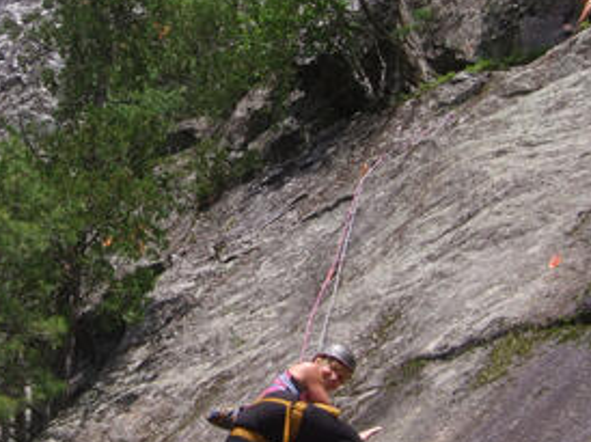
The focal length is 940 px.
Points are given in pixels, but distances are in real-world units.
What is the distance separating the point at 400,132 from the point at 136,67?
6866 millimetres

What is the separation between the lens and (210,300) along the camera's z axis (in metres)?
14.1

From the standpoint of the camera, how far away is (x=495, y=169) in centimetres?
1074

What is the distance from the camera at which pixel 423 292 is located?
367 inches

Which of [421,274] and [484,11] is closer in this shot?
[421,274]

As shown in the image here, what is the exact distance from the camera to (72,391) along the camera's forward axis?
14.8m

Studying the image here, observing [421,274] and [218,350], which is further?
[218,350]

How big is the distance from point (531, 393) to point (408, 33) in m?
12.2

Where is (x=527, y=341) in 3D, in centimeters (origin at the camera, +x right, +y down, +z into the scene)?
(157, 81, 688)

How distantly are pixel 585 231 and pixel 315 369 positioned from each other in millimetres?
2568

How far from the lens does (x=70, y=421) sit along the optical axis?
43.6ft

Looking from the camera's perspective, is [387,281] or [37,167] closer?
[387,281]

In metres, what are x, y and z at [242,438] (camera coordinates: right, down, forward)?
(-0.39, 1.50, 6.78)

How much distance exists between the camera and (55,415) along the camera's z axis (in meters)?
14.4

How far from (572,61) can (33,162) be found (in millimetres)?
8249

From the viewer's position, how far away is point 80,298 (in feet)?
48.7

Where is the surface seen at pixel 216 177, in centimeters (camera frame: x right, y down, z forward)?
(-158, -86, 1873)

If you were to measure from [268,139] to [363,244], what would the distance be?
25.6 ft

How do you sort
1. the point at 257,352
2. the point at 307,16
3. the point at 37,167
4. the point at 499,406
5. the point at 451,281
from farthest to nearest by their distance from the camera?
the point at 307,16 > the point at 37,167 > the point at 257,352 > the point at 451,281 > the point at 499,406

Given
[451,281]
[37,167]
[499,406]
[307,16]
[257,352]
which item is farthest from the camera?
[307,16]

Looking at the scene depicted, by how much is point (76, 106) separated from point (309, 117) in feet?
16.3

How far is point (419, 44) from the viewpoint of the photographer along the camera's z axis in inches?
696

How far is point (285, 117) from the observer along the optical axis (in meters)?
19.4
